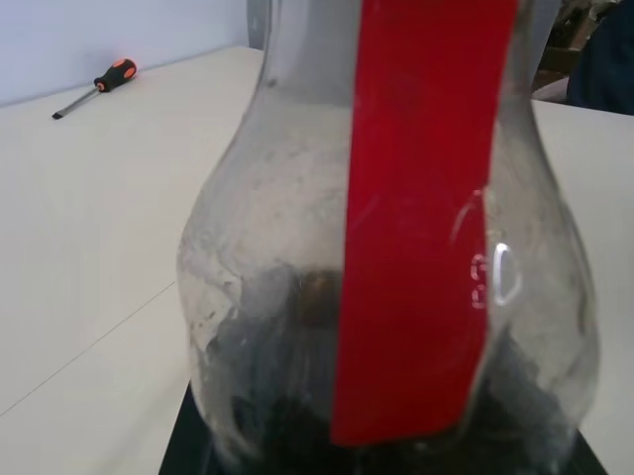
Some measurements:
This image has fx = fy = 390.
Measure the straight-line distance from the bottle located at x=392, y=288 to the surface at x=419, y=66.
Somewhere around 0.042 m.
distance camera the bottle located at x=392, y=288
That's 0.069 m.
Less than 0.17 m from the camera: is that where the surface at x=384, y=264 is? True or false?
True.
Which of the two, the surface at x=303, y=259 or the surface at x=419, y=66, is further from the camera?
The surface at x=303, y=259, it's more distant.
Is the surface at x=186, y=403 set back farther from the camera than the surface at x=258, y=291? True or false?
False.
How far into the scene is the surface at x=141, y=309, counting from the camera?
Around 0.225 m.
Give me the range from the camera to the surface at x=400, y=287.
Approximately 0.069 m.
